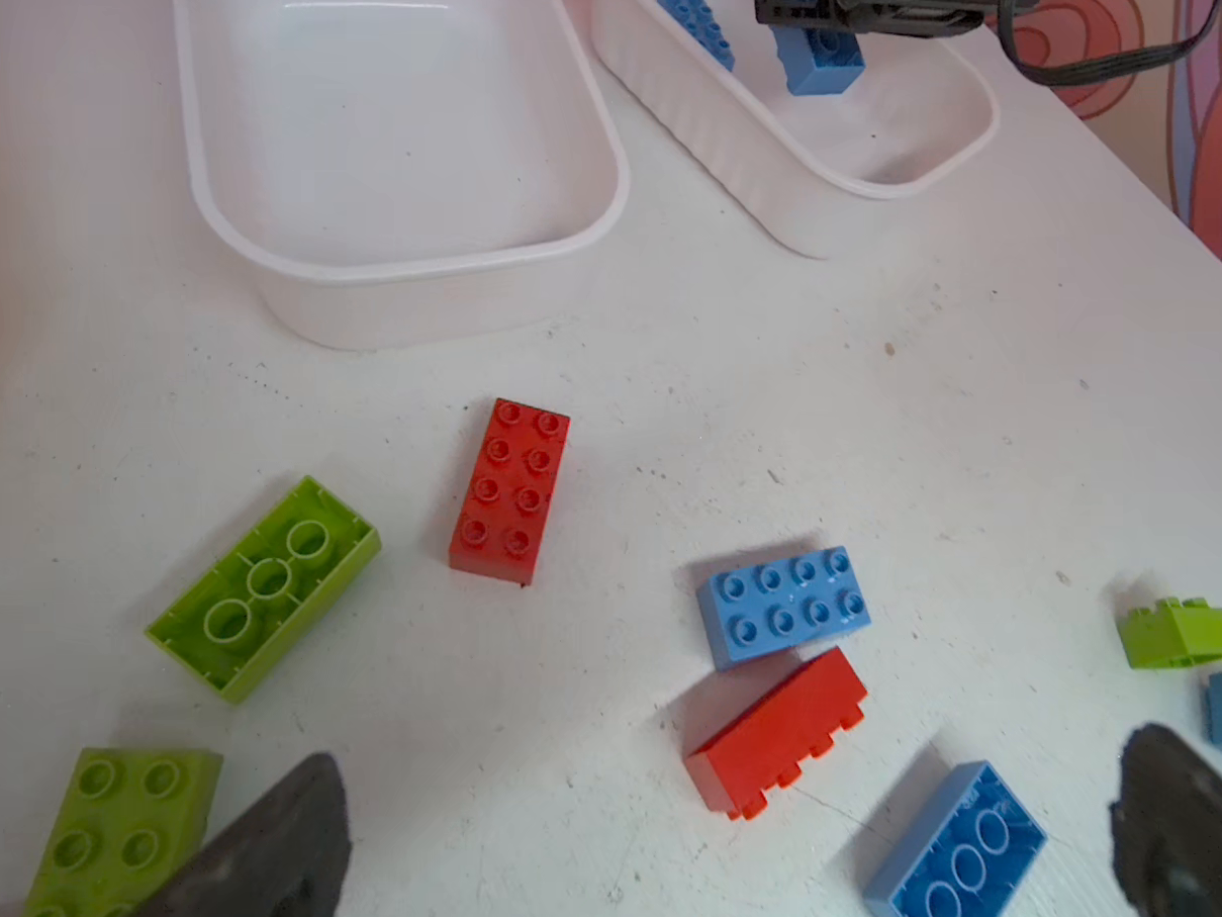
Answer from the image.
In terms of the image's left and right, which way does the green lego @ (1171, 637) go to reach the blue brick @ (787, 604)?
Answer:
left
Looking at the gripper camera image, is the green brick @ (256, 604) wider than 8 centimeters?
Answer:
no
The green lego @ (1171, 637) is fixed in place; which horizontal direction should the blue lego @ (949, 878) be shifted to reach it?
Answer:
right
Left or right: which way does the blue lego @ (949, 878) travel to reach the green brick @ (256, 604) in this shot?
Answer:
left
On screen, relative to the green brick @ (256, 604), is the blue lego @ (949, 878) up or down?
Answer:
down
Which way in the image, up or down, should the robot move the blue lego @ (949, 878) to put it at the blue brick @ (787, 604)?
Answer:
up
